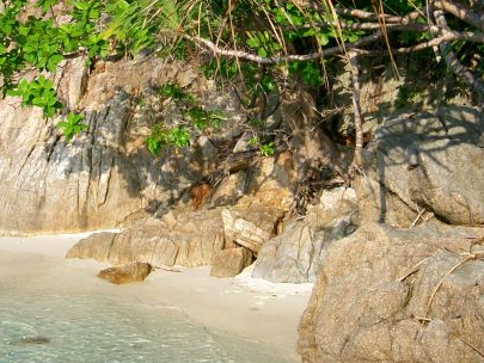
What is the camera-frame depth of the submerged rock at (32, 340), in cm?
695.7
